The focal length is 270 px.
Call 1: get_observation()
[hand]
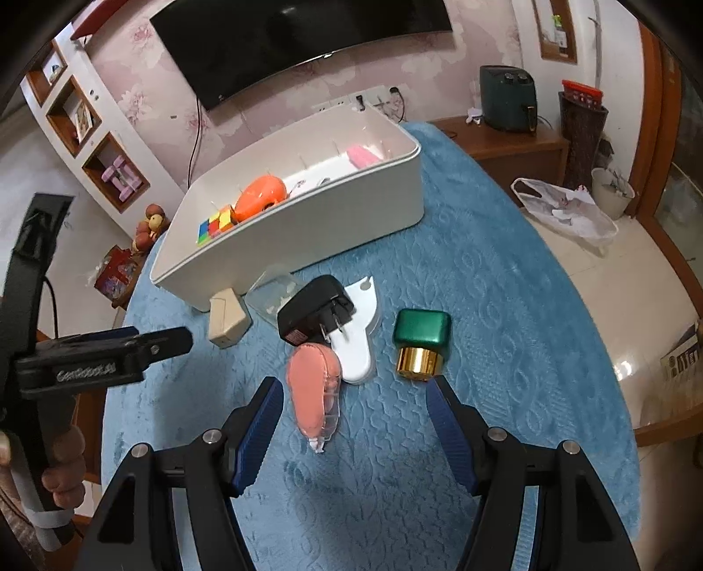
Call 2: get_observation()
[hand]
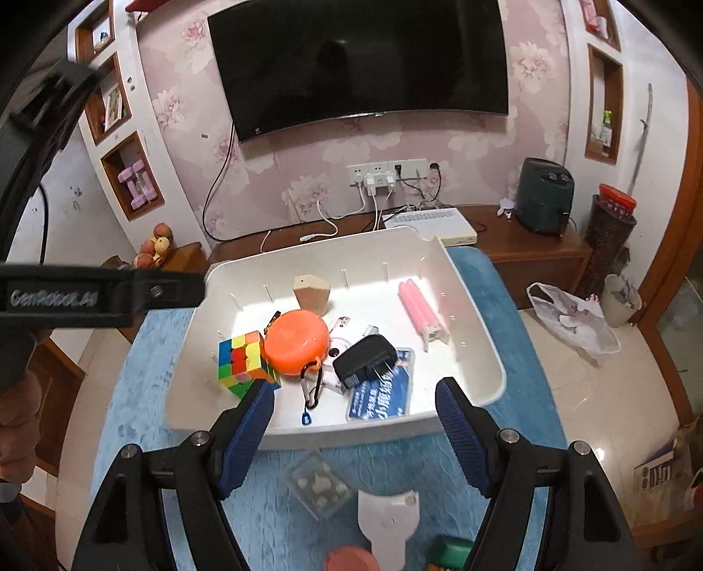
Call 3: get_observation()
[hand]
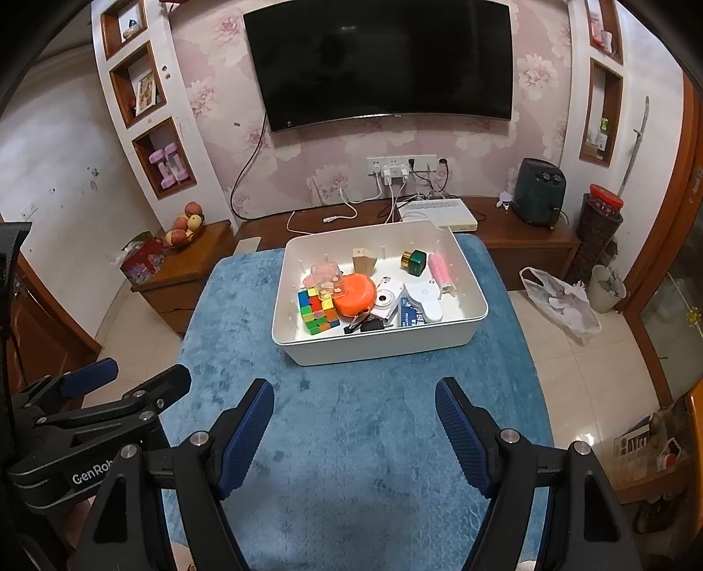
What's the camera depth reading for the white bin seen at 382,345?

383 mm

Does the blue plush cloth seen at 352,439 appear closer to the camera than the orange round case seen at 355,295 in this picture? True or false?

true

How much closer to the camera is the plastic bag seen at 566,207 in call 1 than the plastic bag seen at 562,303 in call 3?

242 mm

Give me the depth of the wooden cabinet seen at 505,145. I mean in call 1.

783 mm

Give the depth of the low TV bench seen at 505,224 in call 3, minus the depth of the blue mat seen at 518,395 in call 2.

832 mm

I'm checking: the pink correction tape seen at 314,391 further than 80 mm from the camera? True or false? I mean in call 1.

true

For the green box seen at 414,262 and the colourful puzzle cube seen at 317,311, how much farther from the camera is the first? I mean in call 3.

68 mm

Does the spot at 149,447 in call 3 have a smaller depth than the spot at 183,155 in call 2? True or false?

true

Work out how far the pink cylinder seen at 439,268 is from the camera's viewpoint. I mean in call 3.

492 mm

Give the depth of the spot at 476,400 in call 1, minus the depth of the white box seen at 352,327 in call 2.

-159 mm

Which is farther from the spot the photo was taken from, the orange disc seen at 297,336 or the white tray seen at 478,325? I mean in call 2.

the orange disc

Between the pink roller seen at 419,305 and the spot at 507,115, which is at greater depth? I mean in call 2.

the spot at 507,115

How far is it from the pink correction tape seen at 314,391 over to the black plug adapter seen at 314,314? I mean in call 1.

54 mm

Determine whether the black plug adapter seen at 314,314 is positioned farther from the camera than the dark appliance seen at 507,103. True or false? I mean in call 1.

false

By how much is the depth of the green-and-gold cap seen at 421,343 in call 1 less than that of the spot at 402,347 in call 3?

230 mm

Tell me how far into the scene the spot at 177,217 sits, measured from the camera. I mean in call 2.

988 mm

